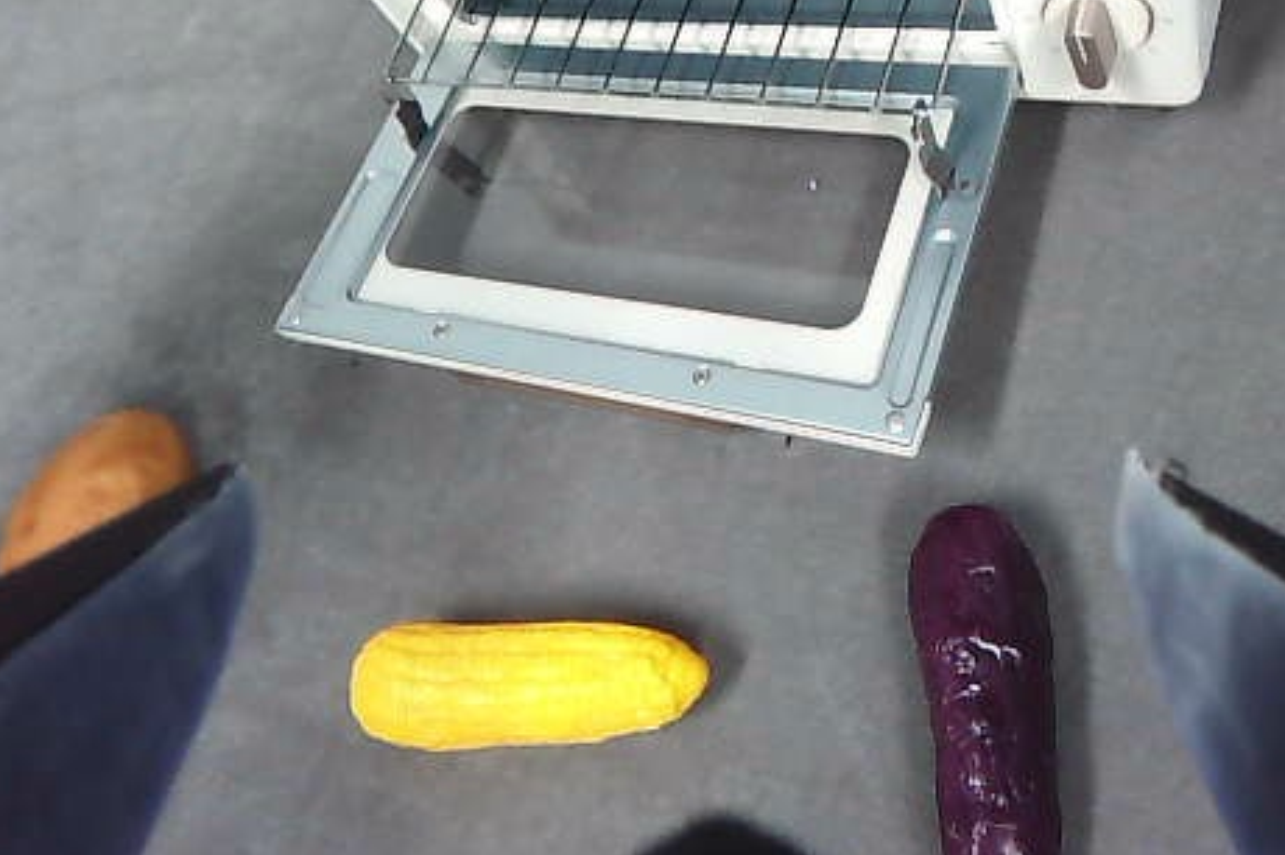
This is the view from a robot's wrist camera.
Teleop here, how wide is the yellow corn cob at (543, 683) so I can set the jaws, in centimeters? The yellow corn cob at (543, 683): about 4.0 cm.
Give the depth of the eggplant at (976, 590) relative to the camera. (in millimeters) I'd say 397 mm.
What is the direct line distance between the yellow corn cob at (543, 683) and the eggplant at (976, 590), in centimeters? It's about 15.0 cm.
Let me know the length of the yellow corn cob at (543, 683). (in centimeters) It comes to about 12.9 cm.
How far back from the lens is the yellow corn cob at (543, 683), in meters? Estimated at 0.432 m.
